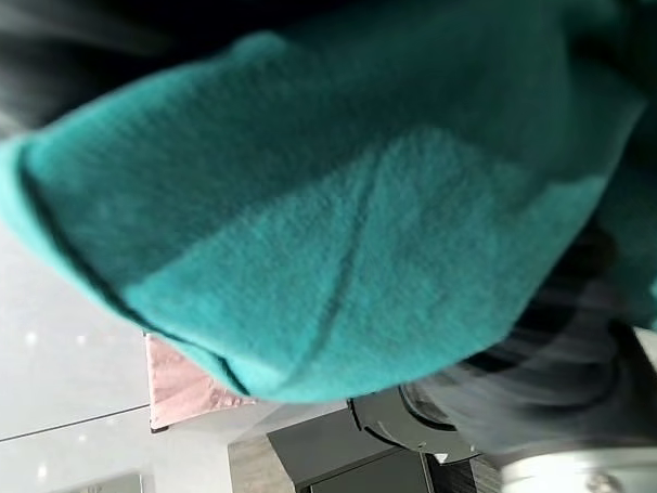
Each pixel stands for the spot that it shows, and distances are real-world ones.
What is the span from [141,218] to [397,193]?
0.163 ft

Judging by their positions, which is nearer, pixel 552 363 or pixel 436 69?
pixel 436 69

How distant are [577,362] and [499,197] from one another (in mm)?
51

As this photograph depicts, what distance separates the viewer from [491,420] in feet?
0.331

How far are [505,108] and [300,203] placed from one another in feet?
0.149

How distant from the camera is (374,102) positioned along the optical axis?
0.215 ft

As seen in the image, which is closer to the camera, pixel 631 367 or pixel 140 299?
pixel 140 299

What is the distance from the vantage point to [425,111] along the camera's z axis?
68 mm

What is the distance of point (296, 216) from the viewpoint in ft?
0.234

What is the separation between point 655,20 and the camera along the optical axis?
0.273 feet

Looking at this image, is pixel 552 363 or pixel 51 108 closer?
pixel 51 108

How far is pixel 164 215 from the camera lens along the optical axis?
6.2 centimetres

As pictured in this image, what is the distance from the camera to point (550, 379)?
0.091 m

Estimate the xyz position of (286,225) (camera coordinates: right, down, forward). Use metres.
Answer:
(-0.009, -0.004, 0.071)

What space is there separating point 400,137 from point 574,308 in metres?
0.066

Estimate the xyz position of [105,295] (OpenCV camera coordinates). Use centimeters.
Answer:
(-4.4, 1.0, 6.6)

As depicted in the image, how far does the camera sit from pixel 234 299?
2.78 inches

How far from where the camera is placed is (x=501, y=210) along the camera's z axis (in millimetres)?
79

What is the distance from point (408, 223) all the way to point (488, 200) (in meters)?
0.018

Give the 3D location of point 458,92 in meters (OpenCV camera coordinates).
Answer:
(0.025, -0.029, 0.069)

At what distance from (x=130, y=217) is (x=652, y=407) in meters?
0.135
